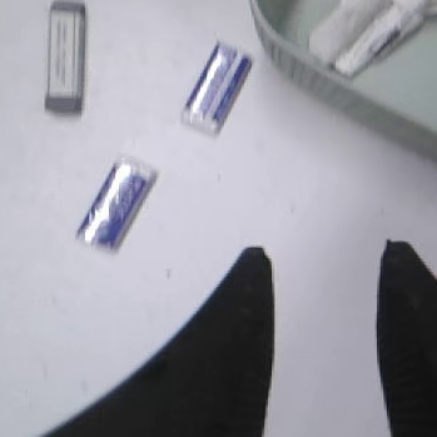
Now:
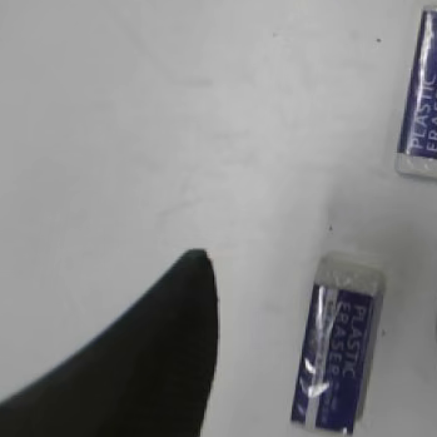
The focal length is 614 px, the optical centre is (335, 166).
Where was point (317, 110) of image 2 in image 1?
[147, 77]
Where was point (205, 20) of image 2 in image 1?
[98, 12]
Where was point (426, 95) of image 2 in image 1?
[207, 83]
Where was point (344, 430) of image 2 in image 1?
[111, 254]
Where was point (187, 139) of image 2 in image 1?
[66, 71]
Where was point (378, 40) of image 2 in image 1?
[191, 51]
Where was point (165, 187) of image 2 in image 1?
[44, 94]
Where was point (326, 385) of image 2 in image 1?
[108, 224]
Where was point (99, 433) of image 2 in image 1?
on the gripper
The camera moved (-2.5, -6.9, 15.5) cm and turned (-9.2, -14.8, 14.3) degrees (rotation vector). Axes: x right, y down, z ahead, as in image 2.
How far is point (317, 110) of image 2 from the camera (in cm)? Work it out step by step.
Same point in image 1: (147, 77)
Lens distortion: small
With the camera's turn undone = (147, 77) rotated by (9.2, 14.8, -14.3) degrees = (279, 10)
Shift in y = 10 - 110 = -100 px
Pixels from centre = 10 - 166 = -156 px
Depth = (focal length · move down - pixels from centre · move ahead) / shift = (614 · (-6.9) - (-156) · 15.5) / (-100) = (-4236.6 - (-2418)) / (-100) = -1818.6 / (-100) = 18.2 cm
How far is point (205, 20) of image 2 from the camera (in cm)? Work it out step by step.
Same point in image 1: (98, 12)
Lens distortion: small
With the camera's turn undone = (98, 12) rotated by (9.2, 14.8, -14.3) degrees = (218, -38)
Shift in y = -38 - 20 = -58 px
Pixels from centre = -38 - 166 = -204 px
Depth = (focal length · move down - pixels from centre · move ahead) / shift = (614 · (-6.9) - (-204) · 15.5) / (-58) = (-4236.6 - (-3162)) / (-58) = -1074.6 / (-58) = 18.5 cm
